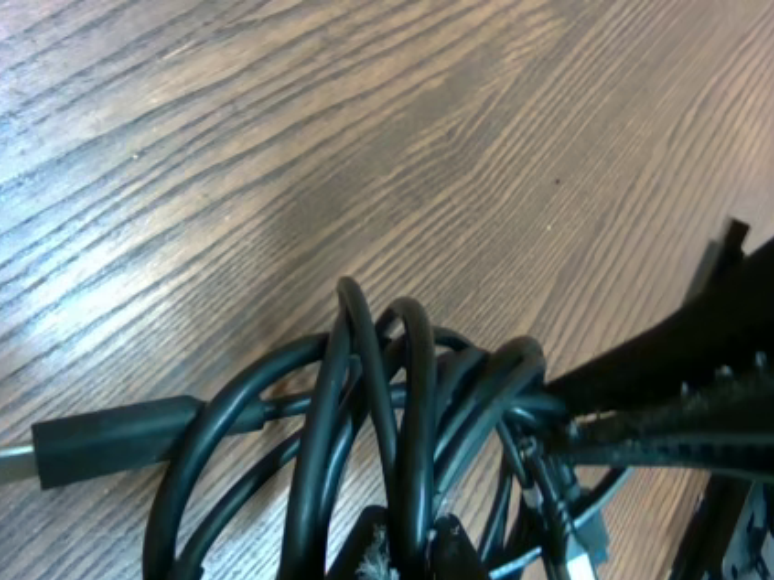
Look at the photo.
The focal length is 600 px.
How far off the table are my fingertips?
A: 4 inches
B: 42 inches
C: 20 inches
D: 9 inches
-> A
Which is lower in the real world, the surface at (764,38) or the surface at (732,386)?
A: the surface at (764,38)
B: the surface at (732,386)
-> A
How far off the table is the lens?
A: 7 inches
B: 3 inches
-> A
